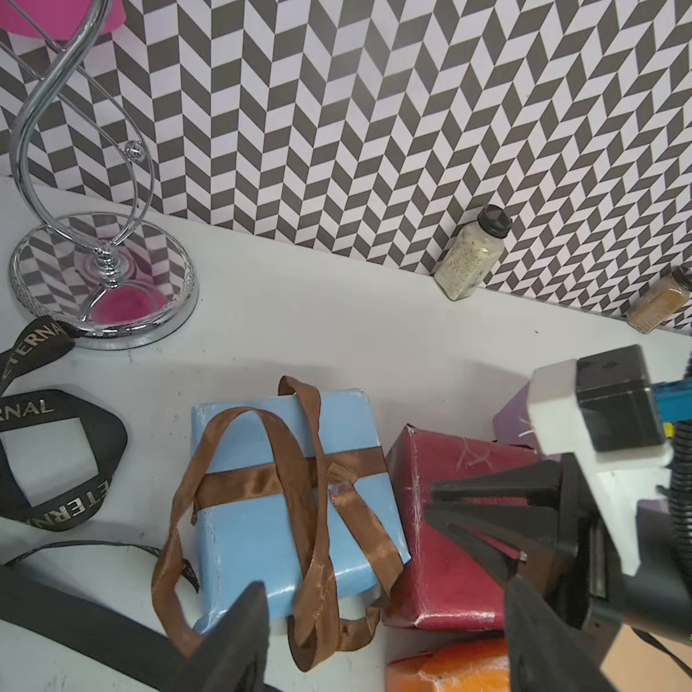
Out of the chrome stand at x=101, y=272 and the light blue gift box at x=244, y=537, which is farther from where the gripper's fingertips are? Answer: the chrome stand
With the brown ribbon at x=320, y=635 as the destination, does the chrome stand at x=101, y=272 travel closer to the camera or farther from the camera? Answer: closer
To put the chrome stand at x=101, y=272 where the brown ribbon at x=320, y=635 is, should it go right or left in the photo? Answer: right
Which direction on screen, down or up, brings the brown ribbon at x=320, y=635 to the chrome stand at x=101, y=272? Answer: up
